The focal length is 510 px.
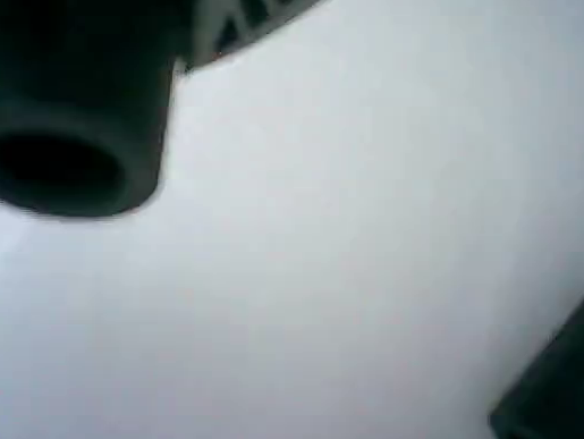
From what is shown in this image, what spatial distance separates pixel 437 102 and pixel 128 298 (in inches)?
5.34

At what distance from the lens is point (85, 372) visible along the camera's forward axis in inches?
7.83

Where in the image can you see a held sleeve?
[59,136]

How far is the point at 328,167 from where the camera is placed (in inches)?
7.42

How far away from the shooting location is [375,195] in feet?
0.63

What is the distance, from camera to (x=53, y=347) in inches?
7.72

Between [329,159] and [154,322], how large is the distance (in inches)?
3.58

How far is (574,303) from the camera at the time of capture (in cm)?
20.6

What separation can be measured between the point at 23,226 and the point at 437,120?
15.5cm

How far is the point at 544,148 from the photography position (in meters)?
0.19

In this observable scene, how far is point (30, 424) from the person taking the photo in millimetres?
202

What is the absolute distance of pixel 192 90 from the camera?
0.18m

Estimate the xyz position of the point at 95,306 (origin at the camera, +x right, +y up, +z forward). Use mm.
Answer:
(-74, -33, 194)

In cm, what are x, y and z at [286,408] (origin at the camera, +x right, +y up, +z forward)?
(-0.2, -7.6, 20.7)
